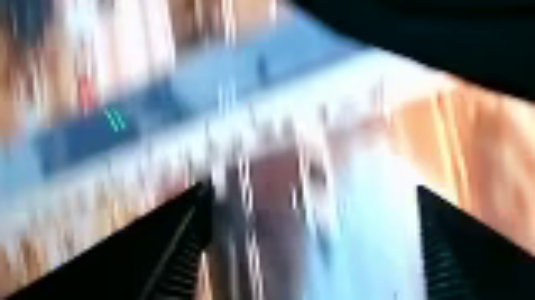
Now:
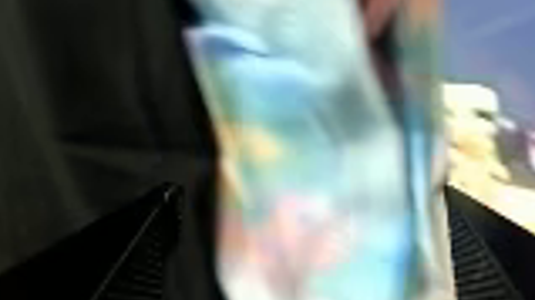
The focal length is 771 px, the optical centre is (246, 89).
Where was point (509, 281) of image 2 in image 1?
on the gripper
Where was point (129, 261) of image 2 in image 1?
on the gripper
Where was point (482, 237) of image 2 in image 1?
on the gripper
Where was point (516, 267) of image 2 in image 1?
on the gripper
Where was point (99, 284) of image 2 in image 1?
on the gripper
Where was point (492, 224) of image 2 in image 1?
on the gripper
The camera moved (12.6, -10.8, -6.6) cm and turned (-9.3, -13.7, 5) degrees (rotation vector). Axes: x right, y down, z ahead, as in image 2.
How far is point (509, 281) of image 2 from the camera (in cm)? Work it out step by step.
Match in image 1: it moves with the camera, so can't triangulate
Depth ≈ 12.8 cm
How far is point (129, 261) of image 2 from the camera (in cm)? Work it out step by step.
Match in image 1: it moves with the camera, so can't triangulate
Depth ≈ 13.0 cm
